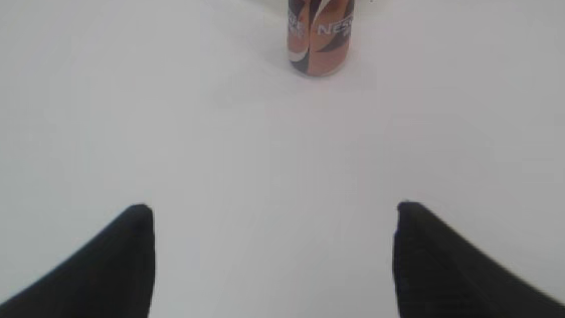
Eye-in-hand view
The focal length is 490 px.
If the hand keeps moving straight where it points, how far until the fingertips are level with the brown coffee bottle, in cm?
30.4 centimeters
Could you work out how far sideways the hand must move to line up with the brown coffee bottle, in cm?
right by 4.0 centimeters
